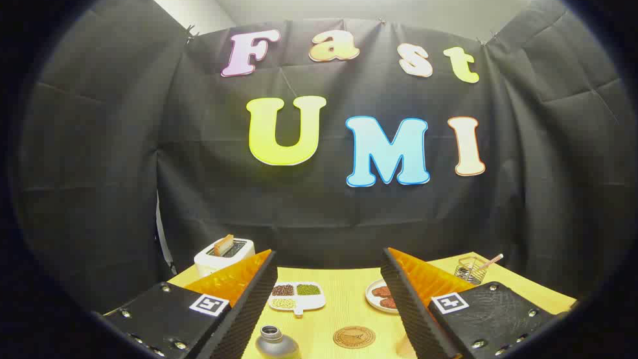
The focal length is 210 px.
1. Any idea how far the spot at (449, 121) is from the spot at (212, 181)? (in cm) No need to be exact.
about 102 centimeters
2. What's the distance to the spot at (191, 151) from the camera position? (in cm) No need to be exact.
about 78 centimeters
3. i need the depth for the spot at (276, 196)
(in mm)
about 770 millimeters
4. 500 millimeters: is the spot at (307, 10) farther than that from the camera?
yes
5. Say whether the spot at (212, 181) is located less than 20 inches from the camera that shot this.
no
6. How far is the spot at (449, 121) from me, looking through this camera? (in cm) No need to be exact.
about 74 centimeters
